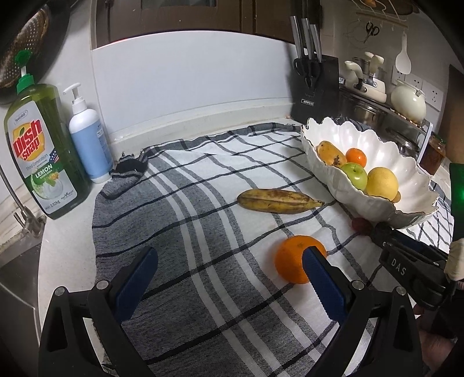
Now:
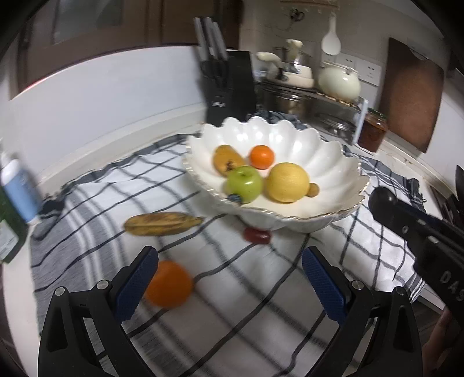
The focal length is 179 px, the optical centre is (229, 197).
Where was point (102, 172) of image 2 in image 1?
[193, 143]
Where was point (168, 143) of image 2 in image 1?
[263, 129]
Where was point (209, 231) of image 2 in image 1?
[323, 215]
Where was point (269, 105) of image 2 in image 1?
[347, 112]
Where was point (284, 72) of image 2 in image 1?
[363, 84]
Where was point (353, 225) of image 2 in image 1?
[420, 233]
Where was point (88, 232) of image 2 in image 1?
[185, 199]
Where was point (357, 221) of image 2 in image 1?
[422, 231]
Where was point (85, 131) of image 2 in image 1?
[178, 99]
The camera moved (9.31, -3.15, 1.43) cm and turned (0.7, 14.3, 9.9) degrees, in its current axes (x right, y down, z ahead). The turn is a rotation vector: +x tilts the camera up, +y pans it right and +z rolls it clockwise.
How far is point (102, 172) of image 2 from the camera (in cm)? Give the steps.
Match in image 1: (193, 143)
Lens distortion: too large to triangulate
Estimated depth ≈ 29.9 cm
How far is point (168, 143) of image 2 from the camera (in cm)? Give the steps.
Match in image 1: (263, 129)
Lens distortion: too large to triangulate
Estimated depth ≈ 37.9 cm
